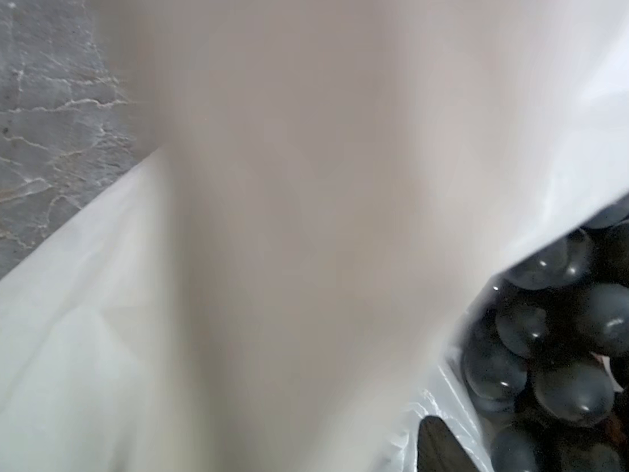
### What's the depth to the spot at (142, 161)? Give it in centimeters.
12.5 centimeters

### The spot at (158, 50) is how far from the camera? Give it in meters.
0.128 meters

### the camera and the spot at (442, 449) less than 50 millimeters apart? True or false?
False

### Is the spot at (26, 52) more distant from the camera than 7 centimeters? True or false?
True

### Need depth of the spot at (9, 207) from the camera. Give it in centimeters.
11.6 centimeters

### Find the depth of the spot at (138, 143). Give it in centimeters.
12.5 centimeters

